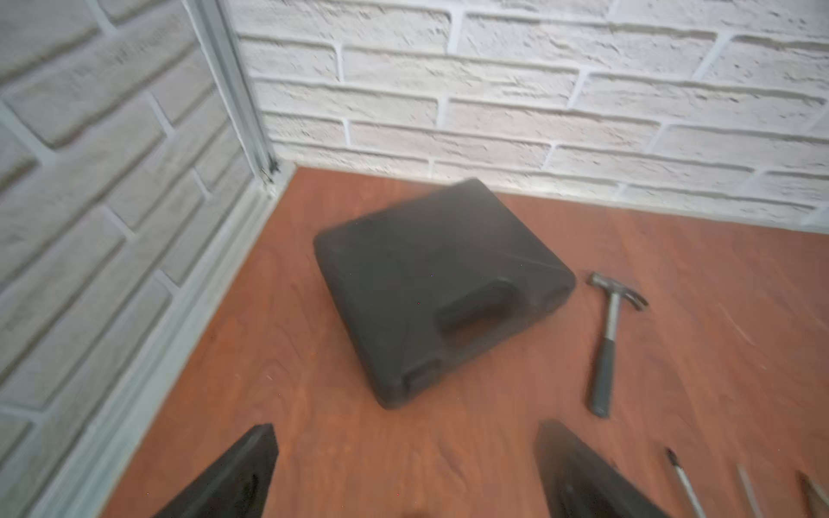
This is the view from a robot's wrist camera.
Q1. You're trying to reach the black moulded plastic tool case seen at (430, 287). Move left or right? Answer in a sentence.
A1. Aligning the TCP with the black moulded plastic tool case seen at (430, 287) requires a shift to the right.

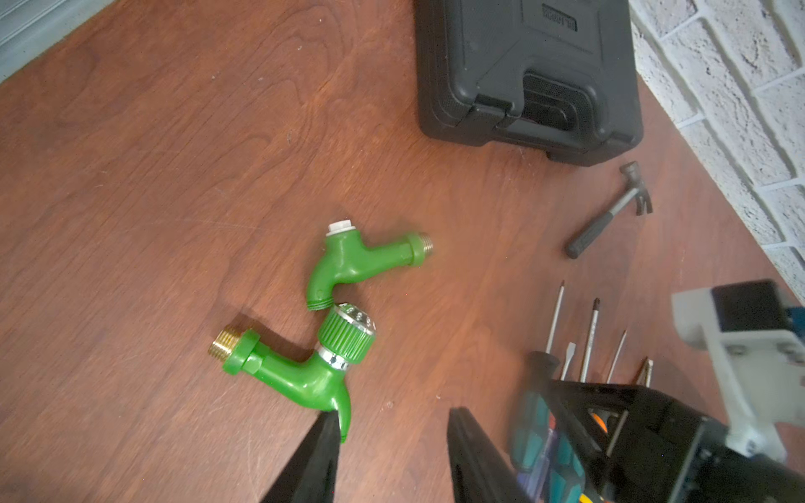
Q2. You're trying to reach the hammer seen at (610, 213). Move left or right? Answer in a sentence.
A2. Aligning the TCP with the hammer seen at (610, 213) requires a shift to the right.

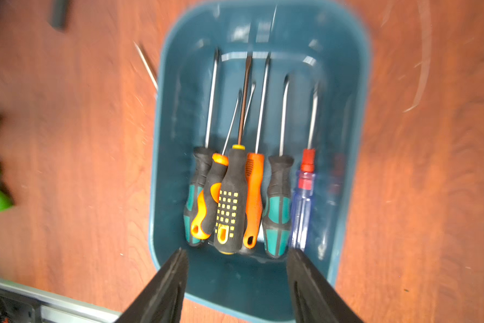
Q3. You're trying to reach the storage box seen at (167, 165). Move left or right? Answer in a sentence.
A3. Aligning the TCP with the storage box seen at (167, 165) requires a shift to the left.

